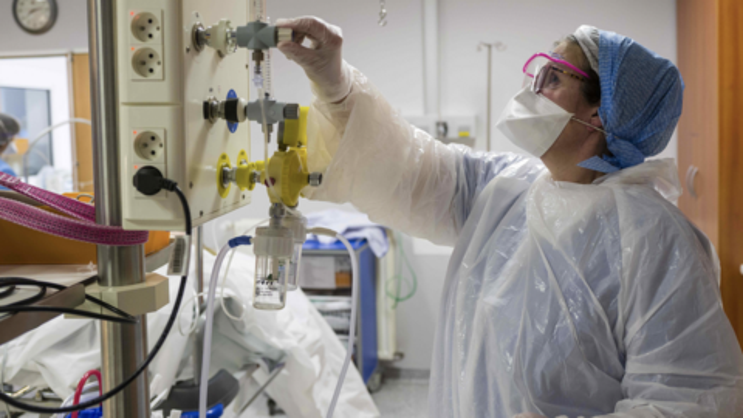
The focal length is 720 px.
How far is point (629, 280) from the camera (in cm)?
121.0
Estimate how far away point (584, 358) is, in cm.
122.8
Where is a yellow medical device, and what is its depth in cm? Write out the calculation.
Position in the image: (279, 166)
Endpoints: (220, 194), (305, 150)
Size in pixels = sqrt((305 - 220)^2 + (194 - 150)^2) = 96 px
Physical size ≈ 15.3 cm
Depth = focal length * physical size / size in pixels = 720 * 15.3 / 96 = 114.8 cm
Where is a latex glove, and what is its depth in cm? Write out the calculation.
Position in the image: (319, 56)
Endpoints: (296, 19), (344, 98)
Size in pixels = sqrt((344 - 296)^2 + (98 - 19)^2) = 92 px
Physical size ≈ 15.6 cm
Depth = focal length * physical size / size in pixels = 720 * 15.6 / 92 = 122.1 cm
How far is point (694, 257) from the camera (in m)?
1.198
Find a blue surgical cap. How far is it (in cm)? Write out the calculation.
Position in the image: (633, 99)
Endpoints: (627, 37), (640, 163)
Size in pixels = sqrt((640 - 627)^2 + (163 - 37)^2) = 127 px
Physical size ≈ 24.1 cm
Depth = focal length * physical size / size in pixels = 720 * 24.1 / 127 = 136.6 cm
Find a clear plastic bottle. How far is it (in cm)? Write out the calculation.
Position in the image: (271, 267)
Endpoints: (268, 308), (274, 225)
Size in pixels = sqrt((274 - 268)^2 + (308 - 225)^2) = 83 px
Physical size ≈ 13.3 cm
Depth = focal length * physical size / size in pixels = 720 * 13.3 / 83 = 115.4 cm
